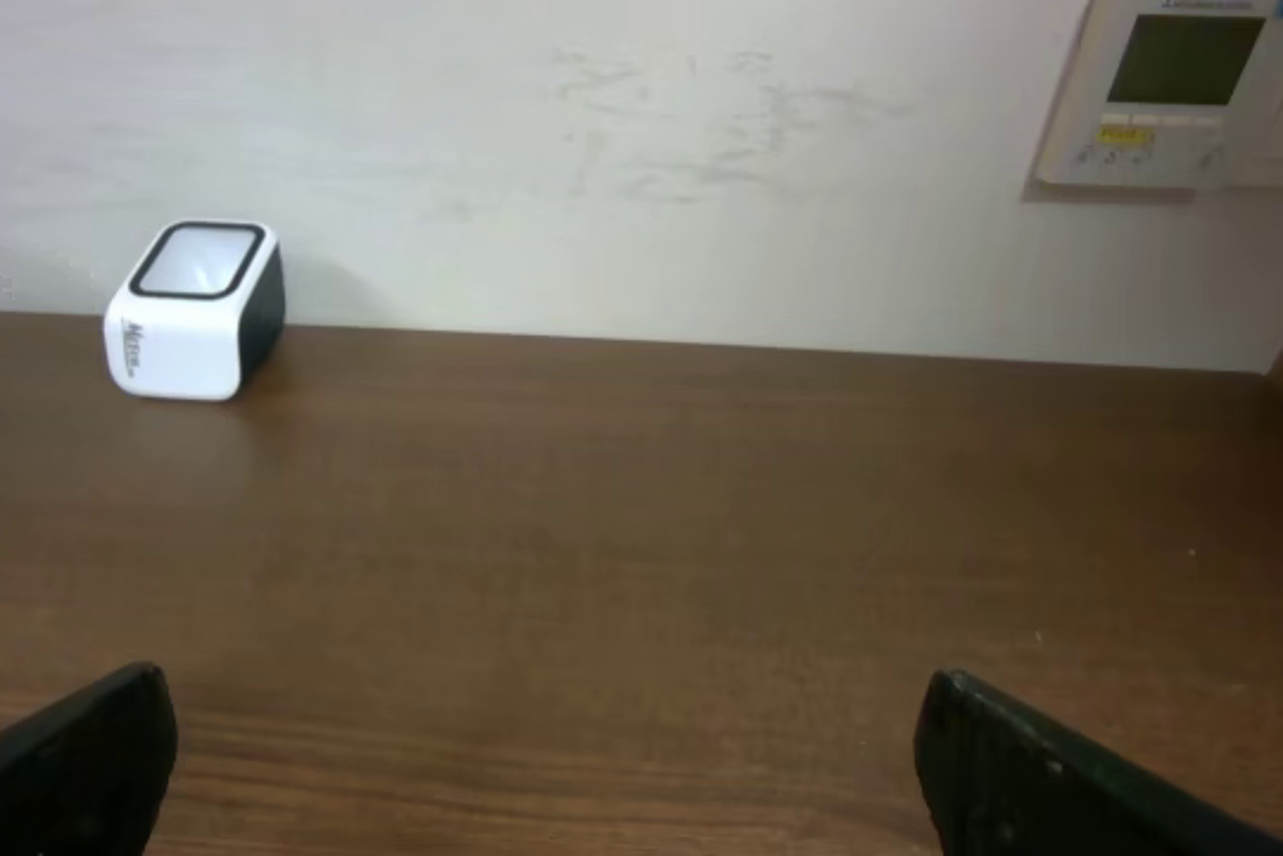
Q: Pushing the scanner rightward: does that bring it nearer the image centre?
A: Yes.
Q: With pixel x increasing to the right, is the image centre's x minus the scanner's x-coordinate positive or negative?
A: Positive.
